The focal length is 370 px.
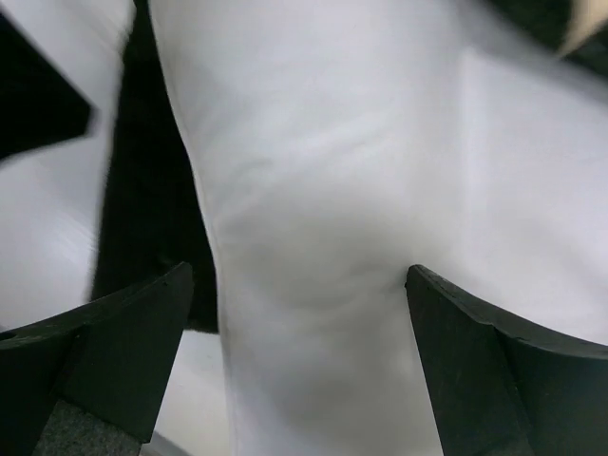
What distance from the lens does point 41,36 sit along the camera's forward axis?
0.219 meters

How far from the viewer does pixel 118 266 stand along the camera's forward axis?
231 mm

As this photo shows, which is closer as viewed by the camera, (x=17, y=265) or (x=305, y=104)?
(x=305, y=104)

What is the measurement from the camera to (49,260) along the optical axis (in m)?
0.230

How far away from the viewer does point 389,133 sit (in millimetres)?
152

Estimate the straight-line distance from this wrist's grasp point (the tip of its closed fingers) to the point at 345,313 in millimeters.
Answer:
27

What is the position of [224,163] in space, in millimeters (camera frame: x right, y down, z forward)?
(-37, -26, 156)

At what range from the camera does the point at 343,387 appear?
0.523ft

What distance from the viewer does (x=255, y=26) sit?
0.144 meters

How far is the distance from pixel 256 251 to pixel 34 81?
3.66 inches

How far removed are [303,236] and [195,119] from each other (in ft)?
0.227

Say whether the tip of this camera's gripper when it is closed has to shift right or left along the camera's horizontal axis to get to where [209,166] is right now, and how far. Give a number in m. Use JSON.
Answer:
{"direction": "left", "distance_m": 0.038}

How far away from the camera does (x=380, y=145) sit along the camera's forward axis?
151 mm

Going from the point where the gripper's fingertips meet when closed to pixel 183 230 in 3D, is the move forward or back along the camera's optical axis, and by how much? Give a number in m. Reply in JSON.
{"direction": "forward", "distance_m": 0.082}

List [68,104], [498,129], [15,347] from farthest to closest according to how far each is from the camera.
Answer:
[498,129]
[68,104]
[15,347]

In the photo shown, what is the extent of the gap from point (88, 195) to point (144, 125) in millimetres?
56

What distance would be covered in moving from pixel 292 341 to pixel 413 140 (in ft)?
0.325

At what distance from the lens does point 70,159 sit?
0.743ft

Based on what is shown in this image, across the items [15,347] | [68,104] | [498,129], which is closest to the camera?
[15,347]

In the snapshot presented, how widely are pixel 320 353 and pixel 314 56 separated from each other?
0.398 feet

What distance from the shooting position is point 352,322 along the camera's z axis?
156 millimetres

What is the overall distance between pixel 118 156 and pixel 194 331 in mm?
119

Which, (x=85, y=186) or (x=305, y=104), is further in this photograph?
(x=85, y=186)

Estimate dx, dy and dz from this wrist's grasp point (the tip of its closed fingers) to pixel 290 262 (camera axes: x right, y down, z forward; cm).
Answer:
(-0.3, -0.4, 0.6)

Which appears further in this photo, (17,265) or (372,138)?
(17,265)

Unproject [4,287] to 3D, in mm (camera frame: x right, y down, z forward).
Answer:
(-192, 39, 229)

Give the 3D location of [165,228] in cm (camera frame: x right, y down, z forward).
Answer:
(-9.1, 0.2, 23.1)
